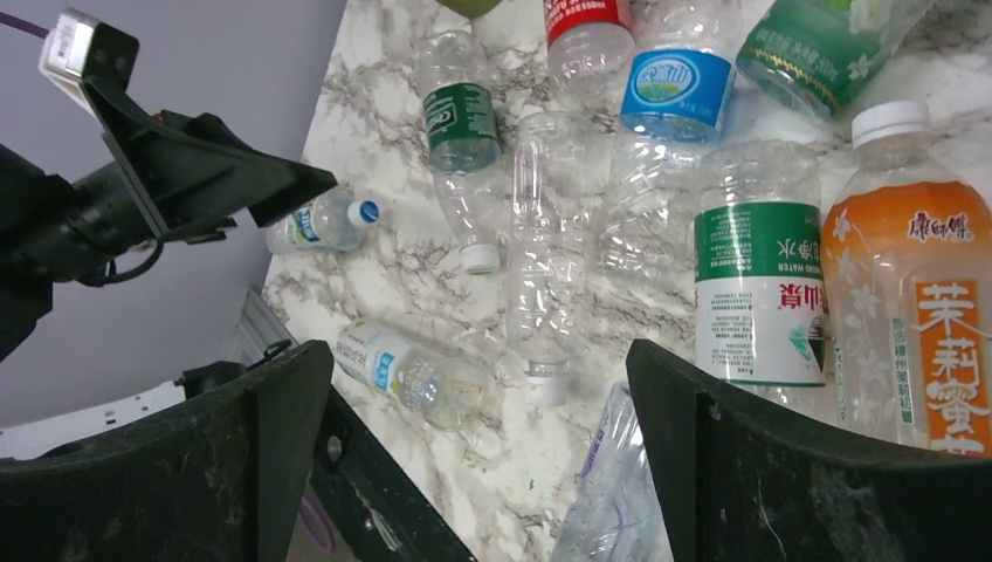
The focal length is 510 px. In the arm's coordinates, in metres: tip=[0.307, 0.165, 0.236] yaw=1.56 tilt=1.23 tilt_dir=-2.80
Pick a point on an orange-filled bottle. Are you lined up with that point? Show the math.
Orange-filled bottle: at (907, 228)
Where the gripper would land if lowered straight down: (739, 367)
Gap right in the picture ≈ 0.094 m
Gap up in the picture ≈ 0.052 m
Picture right, in the arm's axes = (cos(yaw), sin(yaw)) = (cos(1.56), sin(1.56)) = (0.011, 1.000)
Picture up, in the arm's axes = (-sin(yaw), cos(yaw)) = (-1.000, 0.011)
Move = gap right × picture right + gap up × picture up = 0.094 × (0.011, 1.000) + 0.052 × (-1.000, 0.011) = (-0.051, 0.095) m
New position = tip + move = (0.307, 0.165) + (-0.051, 0.095) = (0.256, 0.260) m
Length of the move = √((-0.051)² + 0.095²) = 0.108 m
Lined up (within 0.02 m)? 0.108 ≥ 0.02, so no
